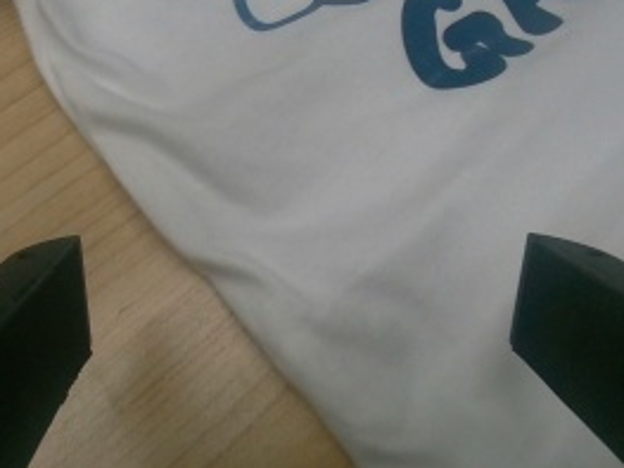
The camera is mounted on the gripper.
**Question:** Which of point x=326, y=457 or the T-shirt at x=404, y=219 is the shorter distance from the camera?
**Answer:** That's point x=326, y=457.

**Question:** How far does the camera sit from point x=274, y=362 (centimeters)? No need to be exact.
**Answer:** That's 12 cm.

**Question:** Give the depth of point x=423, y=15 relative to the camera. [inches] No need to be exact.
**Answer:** The depth is 6 in.

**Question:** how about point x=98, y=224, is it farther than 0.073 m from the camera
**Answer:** yes

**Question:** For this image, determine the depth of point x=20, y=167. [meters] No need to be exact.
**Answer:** 0.13 m, roughly.

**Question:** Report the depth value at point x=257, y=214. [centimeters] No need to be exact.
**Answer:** 14 cm or so.

